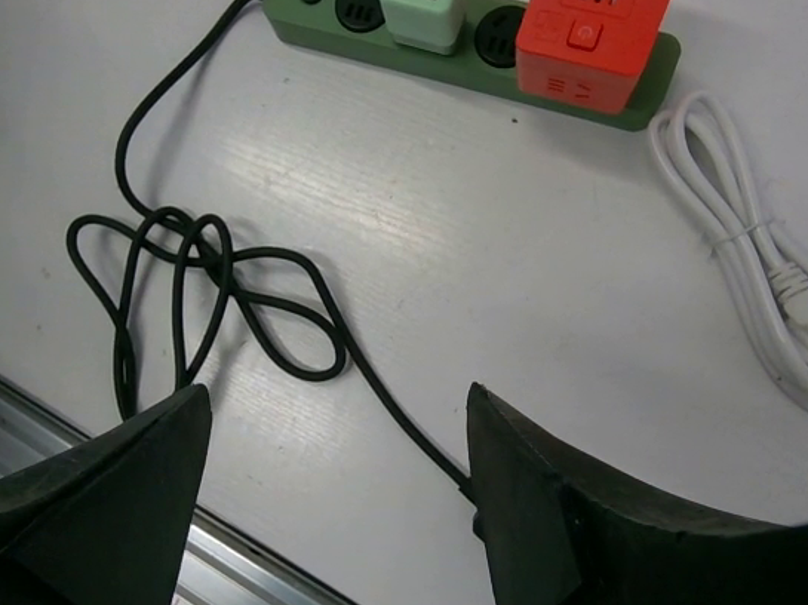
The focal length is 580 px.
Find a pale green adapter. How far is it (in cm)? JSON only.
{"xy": [423, 9], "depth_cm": 29.9}
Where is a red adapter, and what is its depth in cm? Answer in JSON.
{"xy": [596, 33], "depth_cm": 26.0}
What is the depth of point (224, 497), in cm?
38.9
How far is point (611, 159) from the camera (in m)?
0.345
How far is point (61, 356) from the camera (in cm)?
42.1
